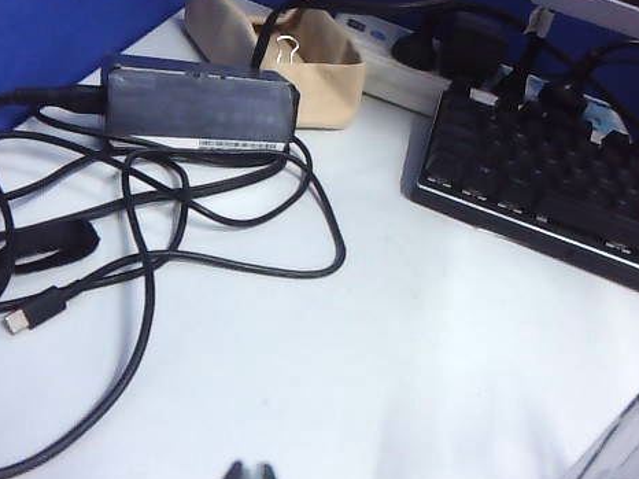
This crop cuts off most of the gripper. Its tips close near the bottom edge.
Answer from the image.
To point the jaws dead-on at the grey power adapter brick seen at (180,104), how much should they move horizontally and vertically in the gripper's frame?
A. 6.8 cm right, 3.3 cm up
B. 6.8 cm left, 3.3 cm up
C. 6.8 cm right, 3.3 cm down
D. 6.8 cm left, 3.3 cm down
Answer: D
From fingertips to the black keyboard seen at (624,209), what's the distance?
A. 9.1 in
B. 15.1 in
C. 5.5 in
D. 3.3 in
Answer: B
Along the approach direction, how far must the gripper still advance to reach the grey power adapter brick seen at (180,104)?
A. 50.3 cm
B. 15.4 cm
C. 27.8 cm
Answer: C
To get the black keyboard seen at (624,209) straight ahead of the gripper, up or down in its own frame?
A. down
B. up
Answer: A
